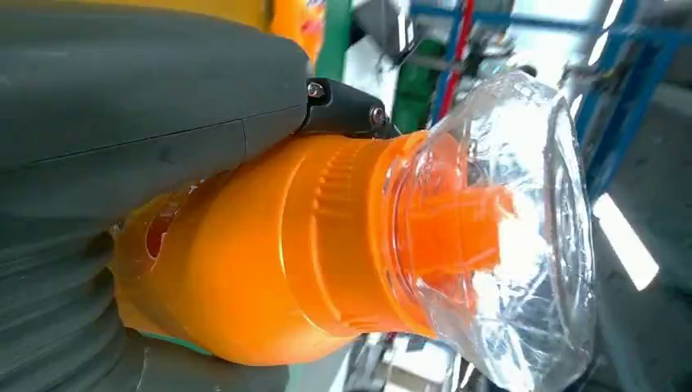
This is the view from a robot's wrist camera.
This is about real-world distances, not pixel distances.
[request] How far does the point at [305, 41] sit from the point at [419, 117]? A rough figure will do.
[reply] 145 centimetres
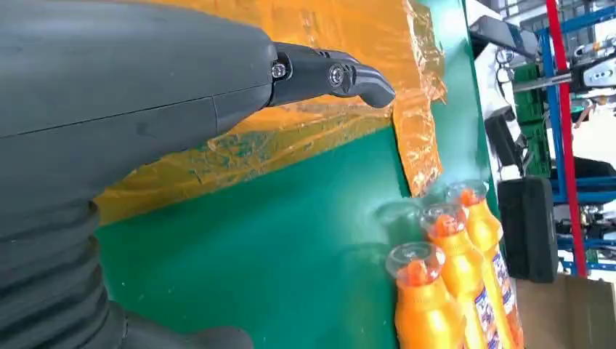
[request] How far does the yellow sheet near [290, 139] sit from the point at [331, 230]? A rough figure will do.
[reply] 9 centimetres
